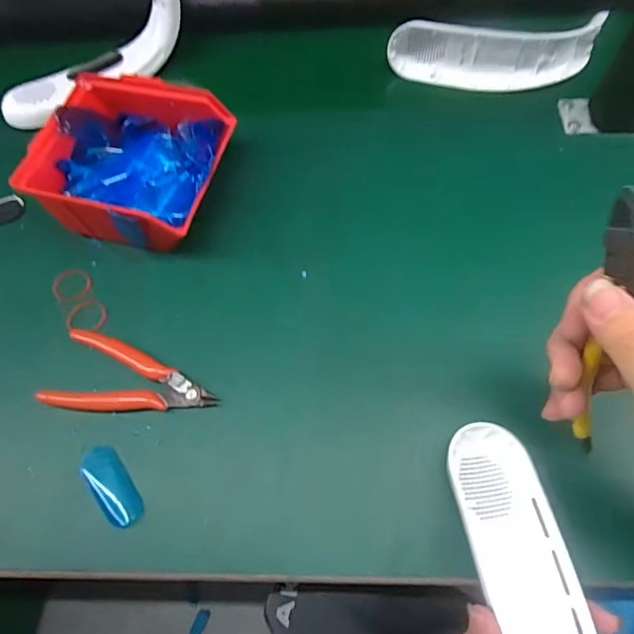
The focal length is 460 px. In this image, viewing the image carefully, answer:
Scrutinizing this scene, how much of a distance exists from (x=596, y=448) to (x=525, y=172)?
234mm

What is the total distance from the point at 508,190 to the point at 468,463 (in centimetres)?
23.9

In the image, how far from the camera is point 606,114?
392mm

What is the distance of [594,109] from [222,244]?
1.157 ft

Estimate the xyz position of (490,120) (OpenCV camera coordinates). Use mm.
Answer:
(169, -190, 435)

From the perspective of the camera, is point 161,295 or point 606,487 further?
point 161,295

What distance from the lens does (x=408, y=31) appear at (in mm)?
434

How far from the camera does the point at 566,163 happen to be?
38.7cm

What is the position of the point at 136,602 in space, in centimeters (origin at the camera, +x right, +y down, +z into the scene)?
(-36.4, 57.7, 95.9)

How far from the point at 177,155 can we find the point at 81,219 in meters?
0.09

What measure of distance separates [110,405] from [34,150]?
0.670 ft

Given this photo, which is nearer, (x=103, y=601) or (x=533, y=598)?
(x=533, y=598)

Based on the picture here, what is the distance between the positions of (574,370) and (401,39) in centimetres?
36.7

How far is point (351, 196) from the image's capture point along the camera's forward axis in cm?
41.2

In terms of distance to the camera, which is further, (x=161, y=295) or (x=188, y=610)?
(x=188, y=610)

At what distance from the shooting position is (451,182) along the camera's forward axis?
41.0cm

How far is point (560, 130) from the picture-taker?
1.324ft

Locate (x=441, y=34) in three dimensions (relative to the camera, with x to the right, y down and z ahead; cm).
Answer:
(11.9, -26.8, 42.9)

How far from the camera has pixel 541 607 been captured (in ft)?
0.82

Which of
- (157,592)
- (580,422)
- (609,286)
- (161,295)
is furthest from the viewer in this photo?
(157,592)

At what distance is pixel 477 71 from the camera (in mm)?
446

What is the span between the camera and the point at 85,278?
388mm

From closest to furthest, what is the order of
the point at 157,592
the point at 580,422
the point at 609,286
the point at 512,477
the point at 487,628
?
the point at 609,286
the point at 487,628
the point at 580,422
the point at 512,477
the point at 157,592
